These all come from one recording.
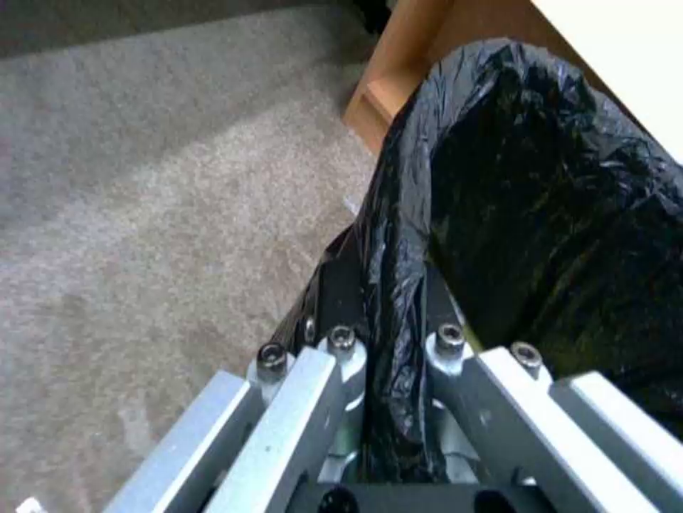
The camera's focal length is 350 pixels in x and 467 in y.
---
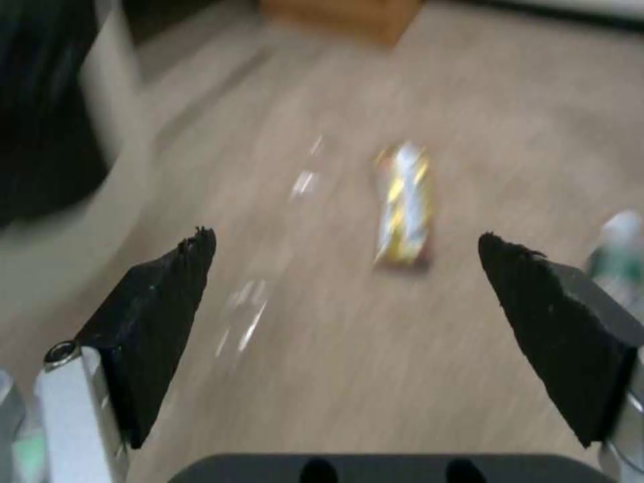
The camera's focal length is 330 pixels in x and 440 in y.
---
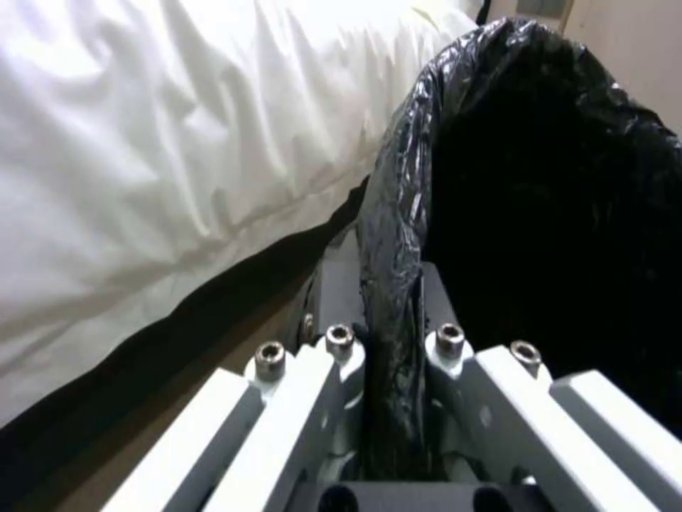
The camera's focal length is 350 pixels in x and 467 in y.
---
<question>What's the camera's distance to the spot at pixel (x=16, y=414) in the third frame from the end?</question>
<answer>24.5 centimeters</answer>
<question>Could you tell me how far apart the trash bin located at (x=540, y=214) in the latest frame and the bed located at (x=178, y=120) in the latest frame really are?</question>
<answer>27.2 centimeters</answer>
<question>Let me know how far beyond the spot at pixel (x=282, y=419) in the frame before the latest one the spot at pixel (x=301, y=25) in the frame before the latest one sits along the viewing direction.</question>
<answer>53.0 centimeters</answer>
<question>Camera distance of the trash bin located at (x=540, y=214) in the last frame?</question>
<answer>20.6 centimeters</answer>
